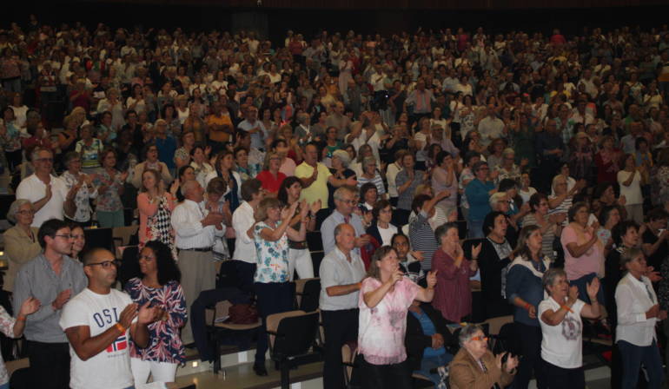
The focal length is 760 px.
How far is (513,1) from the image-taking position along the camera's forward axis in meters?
22.6

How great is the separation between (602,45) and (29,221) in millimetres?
16342

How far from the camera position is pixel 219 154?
28.5 feet

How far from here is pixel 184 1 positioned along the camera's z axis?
67.2ft

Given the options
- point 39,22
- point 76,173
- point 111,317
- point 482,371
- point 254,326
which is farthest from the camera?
point 39,22

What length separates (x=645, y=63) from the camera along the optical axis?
1694 cm

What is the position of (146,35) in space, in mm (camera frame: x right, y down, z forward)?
(-4510, -3823, 18266)

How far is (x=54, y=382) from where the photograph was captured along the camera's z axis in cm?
475

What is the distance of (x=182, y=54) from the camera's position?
1667cm

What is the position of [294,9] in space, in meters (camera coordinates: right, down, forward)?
(-1.19, -5.43, 22.39)

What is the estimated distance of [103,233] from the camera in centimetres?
767

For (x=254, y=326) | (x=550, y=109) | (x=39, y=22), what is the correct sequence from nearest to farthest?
1. (x=254, y=326)
2. (x=550, y=109)
3. (x=39, y=22)

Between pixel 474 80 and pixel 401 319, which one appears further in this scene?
pixel 474 80

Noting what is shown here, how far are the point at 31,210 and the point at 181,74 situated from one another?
29.3 feet

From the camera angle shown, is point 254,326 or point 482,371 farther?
point 254,326

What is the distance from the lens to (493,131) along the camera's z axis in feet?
41.2

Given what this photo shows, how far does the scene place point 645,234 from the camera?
805 cm

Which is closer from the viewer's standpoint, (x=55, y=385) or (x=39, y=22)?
(x=55, y=385)

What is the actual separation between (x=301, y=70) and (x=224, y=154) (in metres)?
7.47

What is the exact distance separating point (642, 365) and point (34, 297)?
16.0 ft

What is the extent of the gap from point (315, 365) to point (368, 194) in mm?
1947

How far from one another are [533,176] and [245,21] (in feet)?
39.2

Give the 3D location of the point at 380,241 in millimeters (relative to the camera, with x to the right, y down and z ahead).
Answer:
(429, 437, 7031)
